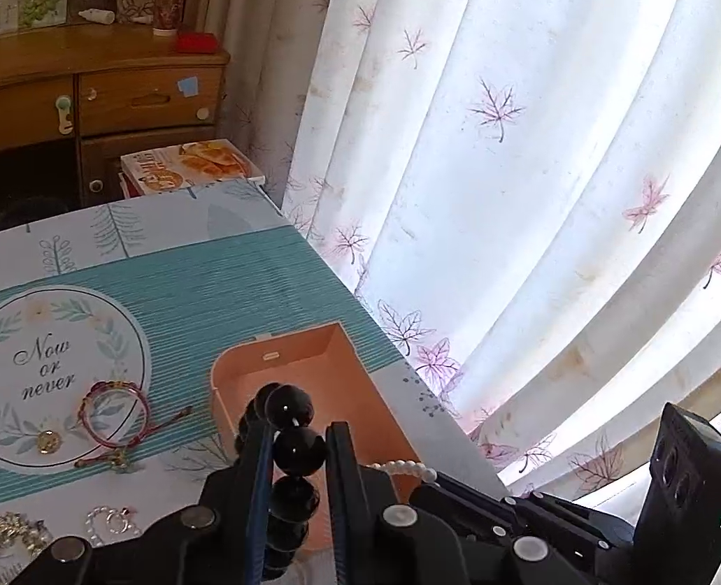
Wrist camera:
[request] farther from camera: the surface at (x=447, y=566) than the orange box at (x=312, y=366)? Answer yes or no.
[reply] No
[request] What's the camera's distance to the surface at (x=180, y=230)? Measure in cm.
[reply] Approx. 46.9 cm
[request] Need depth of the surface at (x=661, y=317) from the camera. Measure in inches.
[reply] Approx. 12.0 in
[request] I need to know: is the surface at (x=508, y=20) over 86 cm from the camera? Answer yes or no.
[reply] No
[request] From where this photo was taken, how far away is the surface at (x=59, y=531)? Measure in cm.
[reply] Approx. 21.4 cm
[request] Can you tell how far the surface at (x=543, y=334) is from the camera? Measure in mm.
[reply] Approx. 425 mm
